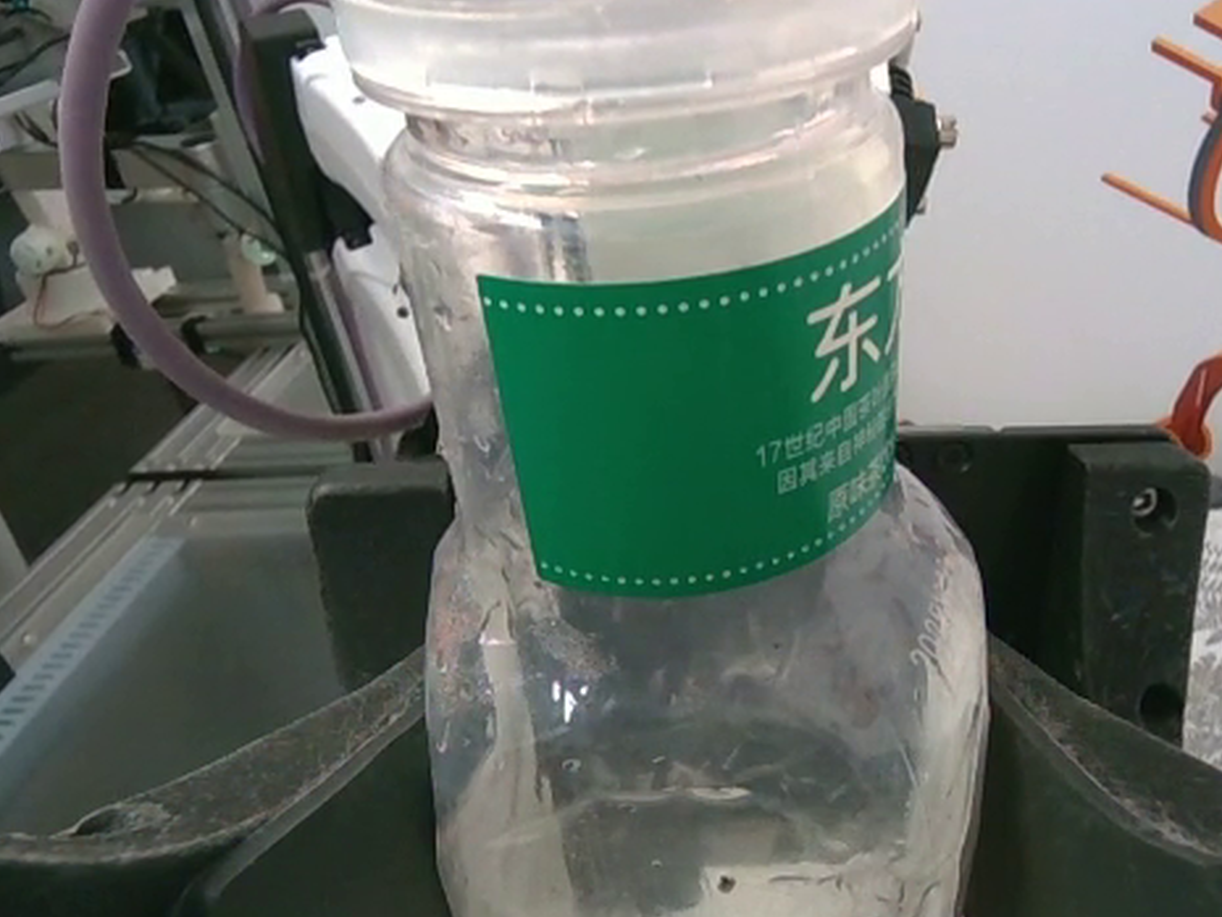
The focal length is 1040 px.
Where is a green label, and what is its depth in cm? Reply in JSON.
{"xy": [679, 416], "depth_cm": 8.3}
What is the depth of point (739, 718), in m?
0.095
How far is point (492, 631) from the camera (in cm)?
9.9
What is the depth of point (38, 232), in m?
1.172
